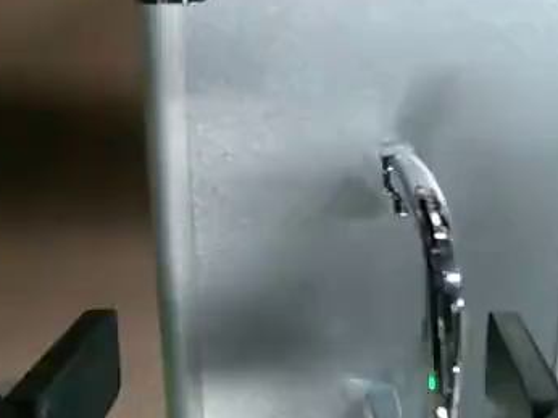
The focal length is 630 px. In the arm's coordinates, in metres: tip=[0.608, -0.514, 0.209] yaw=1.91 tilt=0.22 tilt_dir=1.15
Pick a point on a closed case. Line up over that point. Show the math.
Closed case: pixel (289, 207)
Spot straight below the gripper: (291, 230)
Gap right in the image ≈ 0.000 m
Gap up in the image ≈ 0.009 m
Image right, in the arm's axes = (cos(yaw), sin(yaw)) = (cos(1.91), sin(1.91)) = (-0.333, 0.943)
Image up, in the arm's axes = (-sin(yaw), cos(yaw)) = (-0.943, -0.333)
Move = gap right × image right + gap up × image up = 0.000 × (-0.333, 0.943) + 0.009 × (-0.943, -0.333) = (-0.008, -0.003) m
Goal = tip + move = (0.608, -0.514) + (-0.008, -0.003) = (0.600, -0.517) m
Distance to move = √((-0.008)² + (-0.003)²) = 0.009 m
Lined up before moving (within 0.02 m)? 0.009 < 0.02, so yes
